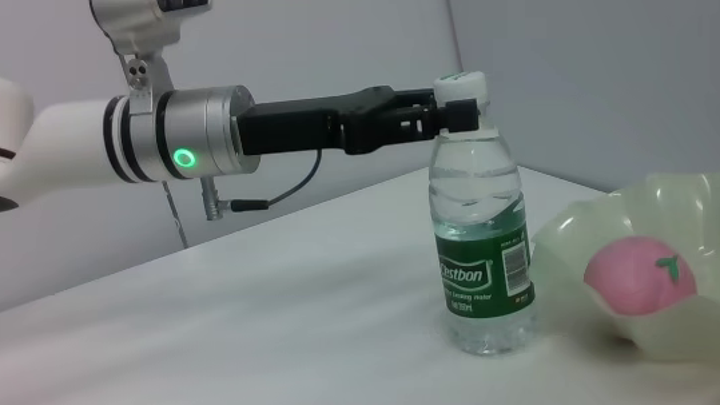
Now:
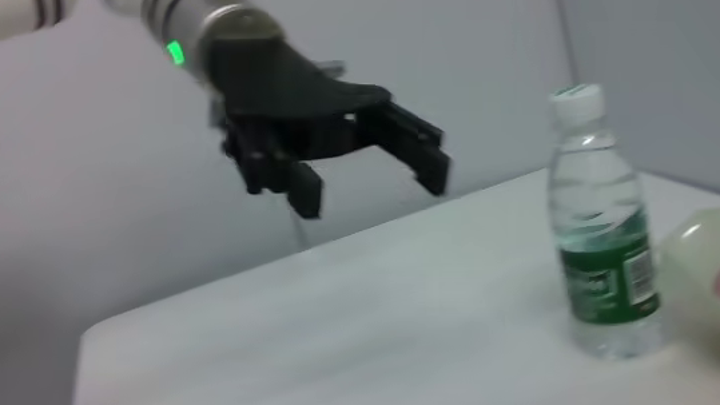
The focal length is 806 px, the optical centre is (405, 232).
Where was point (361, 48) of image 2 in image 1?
[240, 39]
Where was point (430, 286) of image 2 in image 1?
[311, 283]
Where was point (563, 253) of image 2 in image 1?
[440, 243]
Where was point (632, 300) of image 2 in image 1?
[508, 291]
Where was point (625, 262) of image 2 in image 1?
[502, 253]
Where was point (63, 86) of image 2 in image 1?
out of view
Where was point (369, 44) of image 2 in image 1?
[248, 35]
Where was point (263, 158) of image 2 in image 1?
moved
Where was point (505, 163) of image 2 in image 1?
[391, 159]
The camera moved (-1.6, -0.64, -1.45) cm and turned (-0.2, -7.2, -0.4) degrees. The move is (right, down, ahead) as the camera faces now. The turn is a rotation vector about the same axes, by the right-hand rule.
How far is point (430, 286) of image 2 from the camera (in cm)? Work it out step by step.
Match in image 1: (311, 283)
Lens distortion: small
With the camera's turn undone = (311, 283) rotated by (0.2, 7.2, 0.4) degrees = (412, 280)
Disparity in x = 412 − 430 = -18 px
Pixels from centre = 412 − 405 = 7 px
Depth = (focal length × move right − pixels from centre × move ahead) / disparity = (806 × (-1.6) − 7 × (-1.45)) / (-18) = (-1289.6 − (-10.15)) / (-18) = -1279.45 / (-18) = 71.1 cm
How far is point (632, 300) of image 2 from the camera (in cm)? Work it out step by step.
Match in image 1: (508, 291)
Lens distortion: small
With the camera's turn undone = (508, 291) rotated by (0.2, 7.2, 0.4) degrees = (613, 291)
Disparity in x = 613 − 632 = -19 px
Pixels from centre = 613 − 405 = 208 px
Depth = (focal length × move right − pixels from centre × move ahead) / disparity = (806 × (-1.6) − 208 × (-1.45)) / (-19) = (-1289.6 − (-301.6)) / (-19) = -988 / (-19) = 52.0 cm
